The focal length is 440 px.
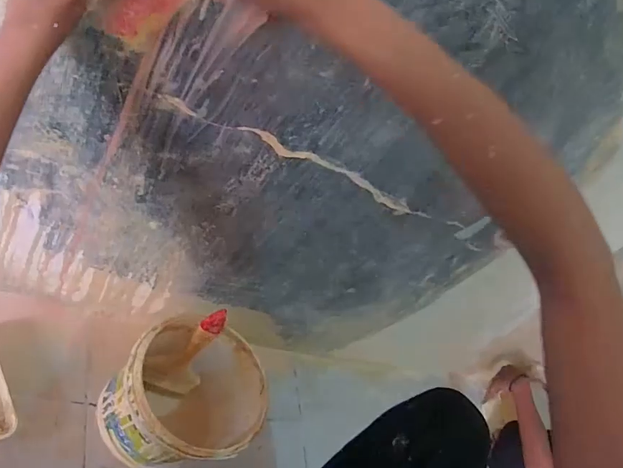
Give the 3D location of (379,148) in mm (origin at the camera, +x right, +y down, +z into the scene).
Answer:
(78, -93, 483)

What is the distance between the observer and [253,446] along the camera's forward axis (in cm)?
66.9

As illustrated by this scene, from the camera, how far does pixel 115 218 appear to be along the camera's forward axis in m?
0.480

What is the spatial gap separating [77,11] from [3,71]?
7.8 cm

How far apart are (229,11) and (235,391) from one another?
1.555 ft

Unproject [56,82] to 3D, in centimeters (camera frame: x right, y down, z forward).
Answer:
(-21.5, -13.9, 32.5)

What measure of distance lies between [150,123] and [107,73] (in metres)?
0.069

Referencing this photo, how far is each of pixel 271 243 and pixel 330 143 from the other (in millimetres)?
170

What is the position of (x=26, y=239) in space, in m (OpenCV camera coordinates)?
(-0.355, 0.005, 0.474)

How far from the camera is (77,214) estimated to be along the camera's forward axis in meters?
0.459

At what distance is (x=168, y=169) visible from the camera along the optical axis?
441 millimetres

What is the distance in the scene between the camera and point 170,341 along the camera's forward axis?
56.2 centimetres

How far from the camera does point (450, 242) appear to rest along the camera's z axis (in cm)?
64.5

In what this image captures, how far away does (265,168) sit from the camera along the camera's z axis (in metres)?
0.468

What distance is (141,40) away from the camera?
1.062 feet

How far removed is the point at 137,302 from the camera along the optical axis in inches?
24.94

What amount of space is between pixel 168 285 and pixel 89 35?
39.1cm

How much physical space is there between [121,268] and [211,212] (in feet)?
0.543
